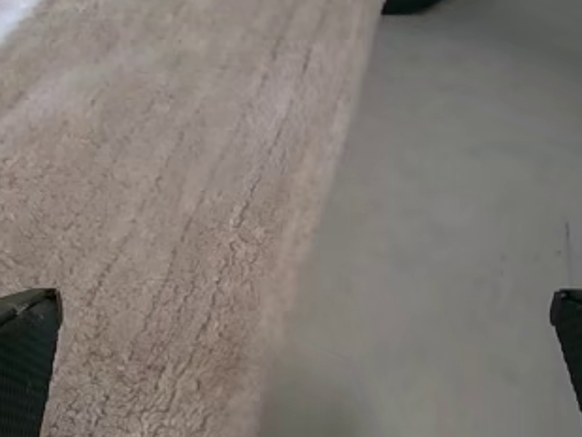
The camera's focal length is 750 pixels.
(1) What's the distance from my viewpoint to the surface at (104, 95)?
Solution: 19.4 cm or so.
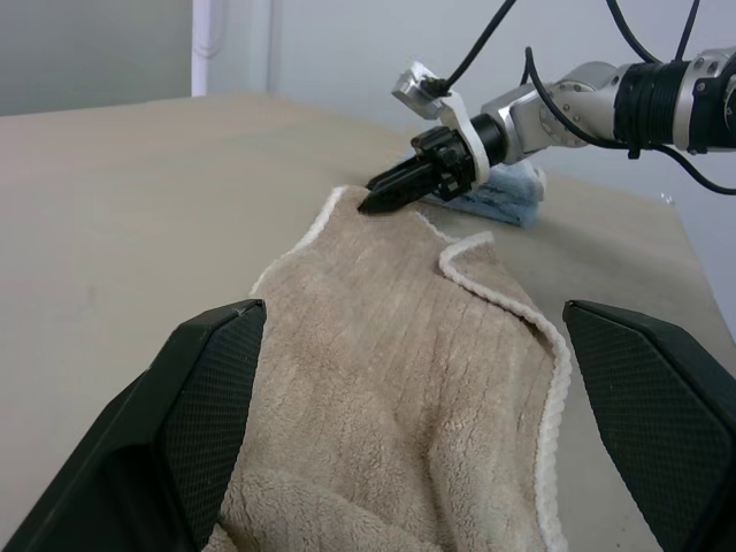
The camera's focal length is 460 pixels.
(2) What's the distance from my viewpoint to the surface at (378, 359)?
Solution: 23.7 cm or so.
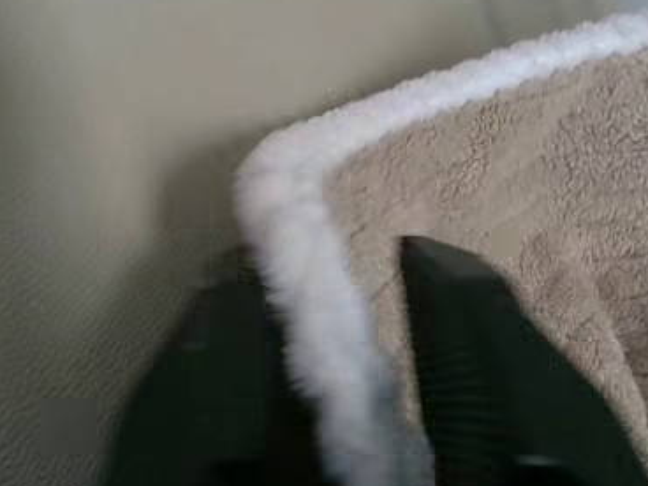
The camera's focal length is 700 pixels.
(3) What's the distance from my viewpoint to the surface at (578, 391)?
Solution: 7.2 cm or so.
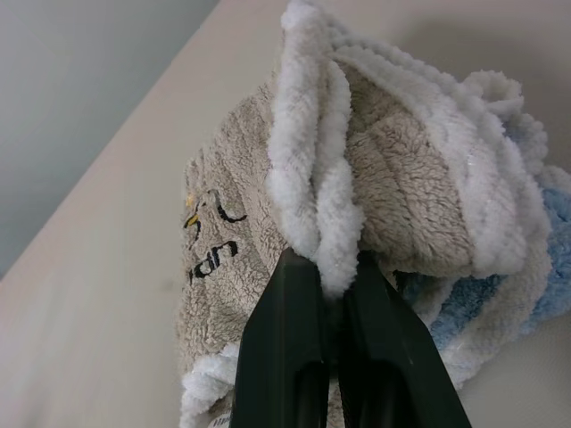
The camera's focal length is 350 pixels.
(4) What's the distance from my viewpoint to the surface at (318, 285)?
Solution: 6.6 cm or so.
